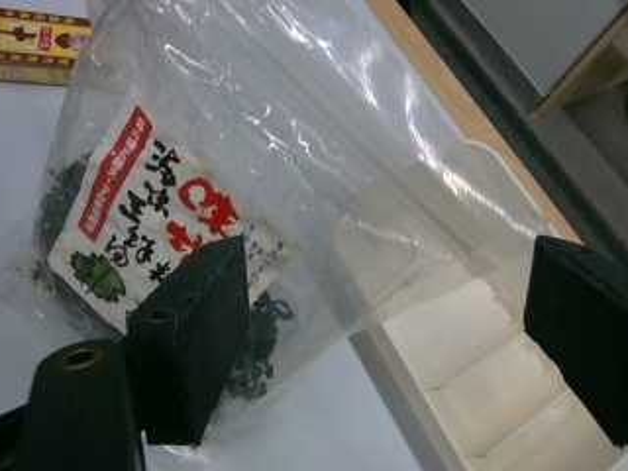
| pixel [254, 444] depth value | 29 cm |
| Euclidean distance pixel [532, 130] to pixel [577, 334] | 151 cm |
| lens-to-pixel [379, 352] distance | 33 cm |
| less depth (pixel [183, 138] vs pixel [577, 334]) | pixel [577, 334] |
